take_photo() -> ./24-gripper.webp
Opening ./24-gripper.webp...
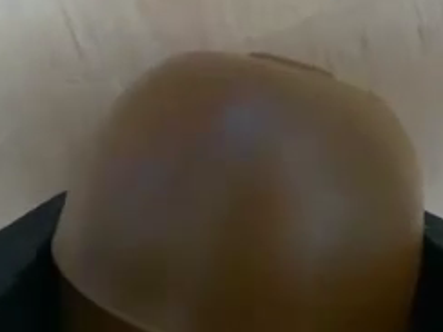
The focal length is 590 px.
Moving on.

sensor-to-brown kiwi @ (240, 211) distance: 7 cm
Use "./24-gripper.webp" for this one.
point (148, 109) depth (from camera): 8 cm
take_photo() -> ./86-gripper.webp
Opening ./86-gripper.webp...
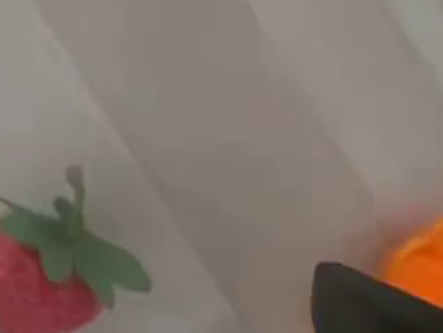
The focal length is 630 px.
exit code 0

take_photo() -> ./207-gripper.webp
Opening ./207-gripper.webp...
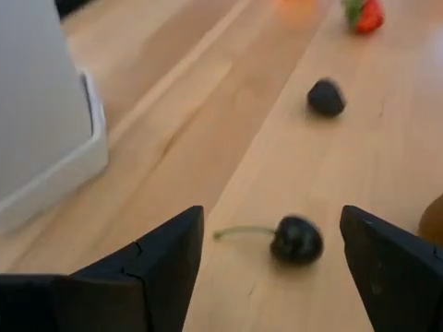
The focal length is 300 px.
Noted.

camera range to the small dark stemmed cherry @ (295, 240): 14 cm
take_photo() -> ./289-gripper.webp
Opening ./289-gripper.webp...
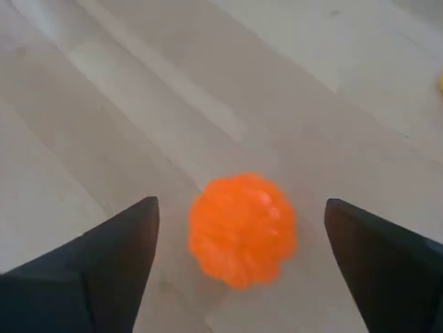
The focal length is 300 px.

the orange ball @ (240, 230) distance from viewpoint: 13 cm
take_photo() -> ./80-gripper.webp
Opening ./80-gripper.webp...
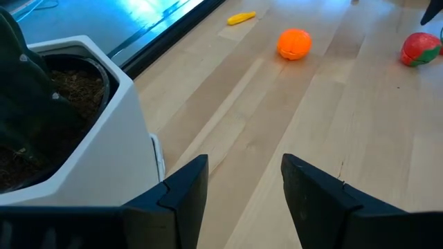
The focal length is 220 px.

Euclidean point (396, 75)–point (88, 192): 41 cm
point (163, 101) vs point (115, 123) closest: point (115, 123)
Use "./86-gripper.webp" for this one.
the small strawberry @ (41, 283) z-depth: 15 cm
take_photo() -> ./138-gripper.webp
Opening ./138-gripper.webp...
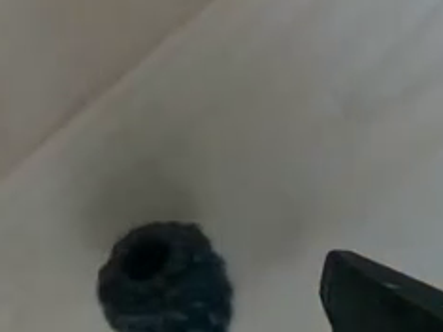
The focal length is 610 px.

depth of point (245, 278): 12 cm
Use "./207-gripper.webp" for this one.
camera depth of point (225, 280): 15 cm
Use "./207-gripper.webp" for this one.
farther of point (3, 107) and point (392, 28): point (392, 28)
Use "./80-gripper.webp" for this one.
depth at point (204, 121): 30 cm
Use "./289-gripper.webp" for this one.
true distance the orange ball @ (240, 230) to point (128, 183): 8 cm
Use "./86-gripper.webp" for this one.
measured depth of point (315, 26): 18 cm
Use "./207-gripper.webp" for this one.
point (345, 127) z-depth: 20 cm
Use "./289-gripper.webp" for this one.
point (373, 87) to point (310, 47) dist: 5 cm
